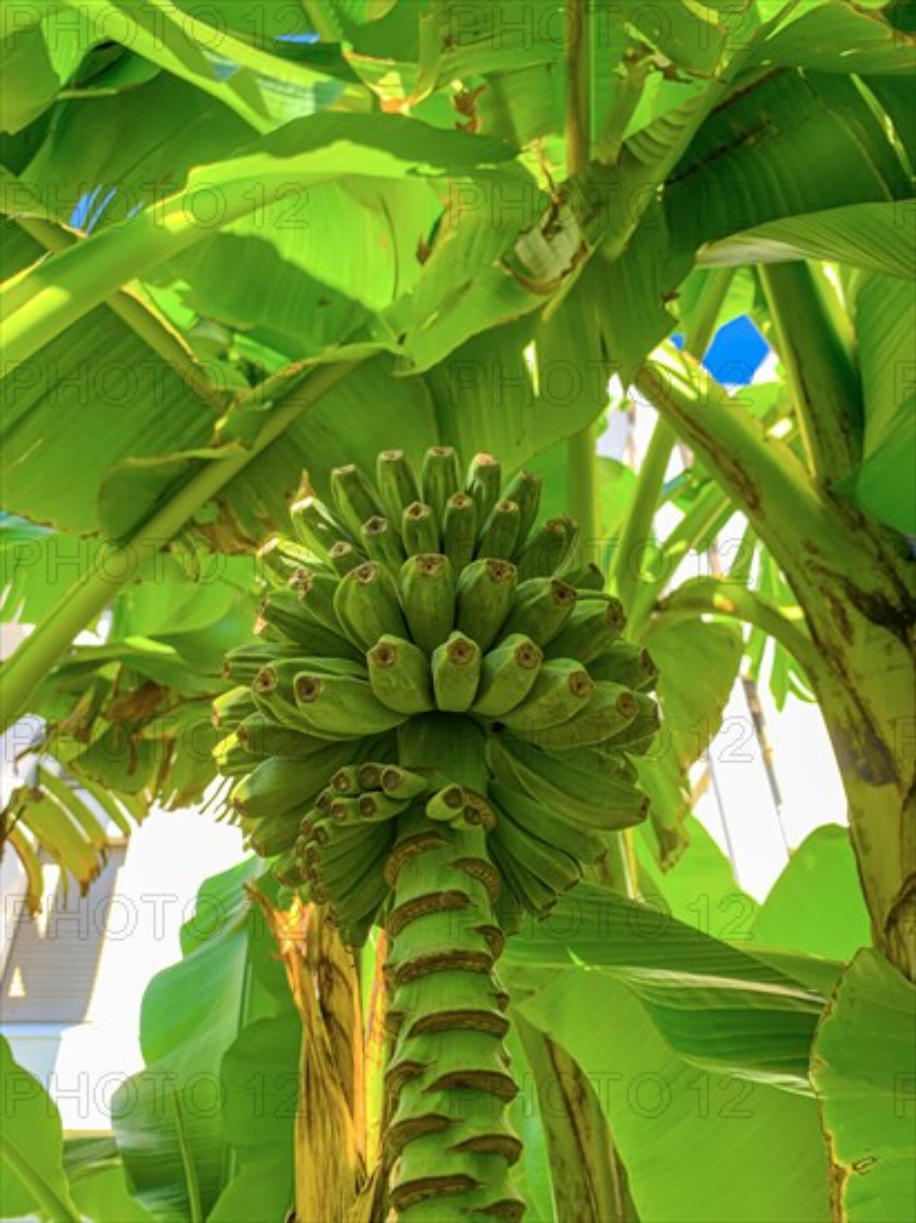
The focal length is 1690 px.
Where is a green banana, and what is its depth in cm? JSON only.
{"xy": [568, 783], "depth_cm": 127.3}
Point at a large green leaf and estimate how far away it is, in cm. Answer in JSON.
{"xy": [683, 983], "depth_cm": 153.4}
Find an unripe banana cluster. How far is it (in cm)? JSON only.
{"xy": [425, 657], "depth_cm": 125.8}
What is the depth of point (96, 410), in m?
2.05
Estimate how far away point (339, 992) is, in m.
1.45
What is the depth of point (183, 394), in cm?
208.4
